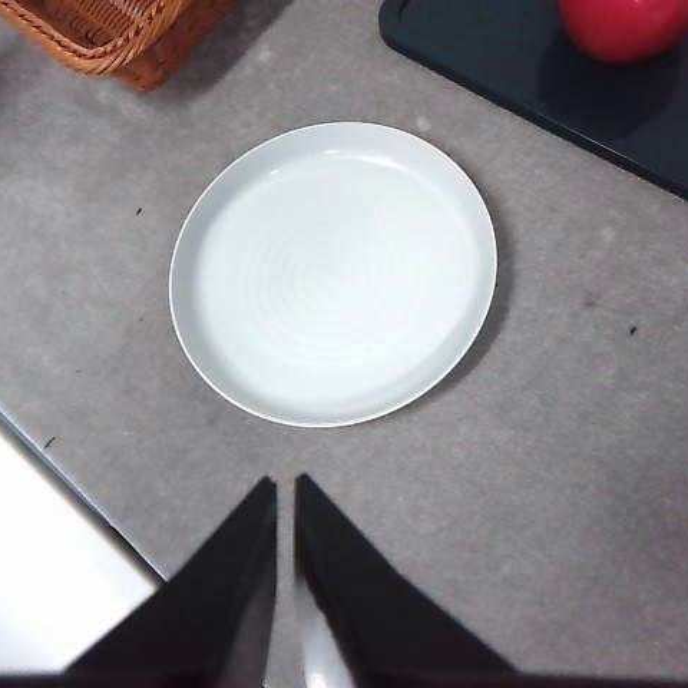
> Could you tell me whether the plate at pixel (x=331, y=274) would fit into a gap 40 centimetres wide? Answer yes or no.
Yes.
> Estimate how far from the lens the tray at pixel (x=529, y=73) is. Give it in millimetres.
384 millimetres.
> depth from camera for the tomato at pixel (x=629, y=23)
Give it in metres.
0.329 metres.
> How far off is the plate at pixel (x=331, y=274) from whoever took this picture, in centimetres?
37.6 centimetres.
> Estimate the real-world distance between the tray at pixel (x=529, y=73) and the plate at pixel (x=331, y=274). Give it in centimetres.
16.8 centimetres.
